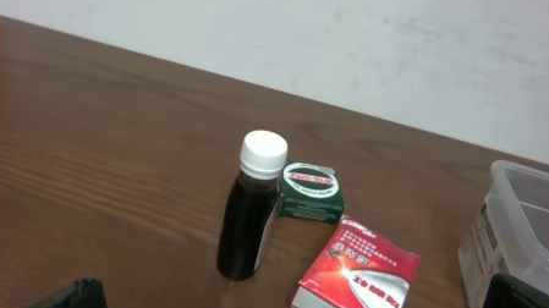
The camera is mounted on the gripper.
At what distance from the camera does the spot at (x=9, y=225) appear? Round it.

It's 30cm away.

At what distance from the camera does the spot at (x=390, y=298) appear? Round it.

It's 27cm away.

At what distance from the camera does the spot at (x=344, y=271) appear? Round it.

It's 28cm away.

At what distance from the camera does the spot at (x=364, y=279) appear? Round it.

It's 28cm away.

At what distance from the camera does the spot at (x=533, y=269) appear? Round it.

It's 24cm away.

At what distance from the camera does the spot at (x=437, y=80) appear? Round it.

It's 57cm away.

